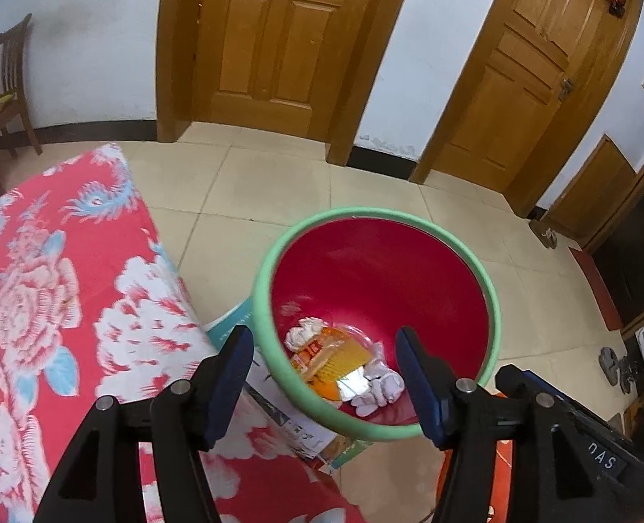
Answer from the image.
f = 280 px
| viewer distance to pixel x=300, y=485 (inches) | 5.0 |
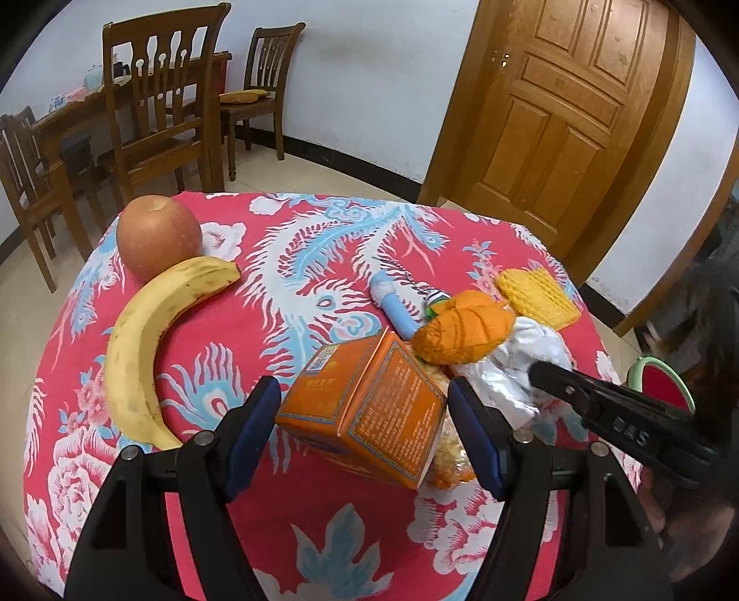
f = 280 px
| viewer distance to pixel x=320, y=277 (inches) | 8.8 |
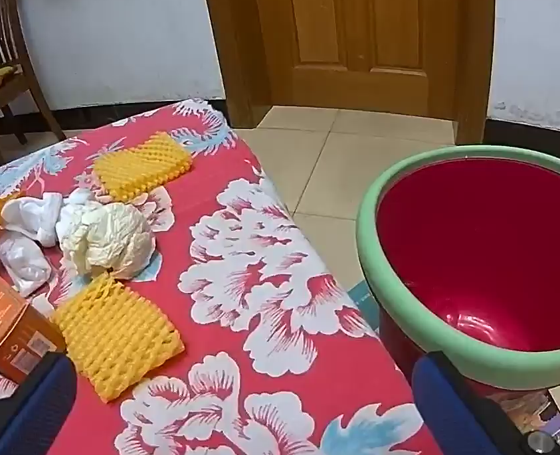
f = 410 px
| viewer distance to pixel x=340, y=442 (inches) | 6.7 |
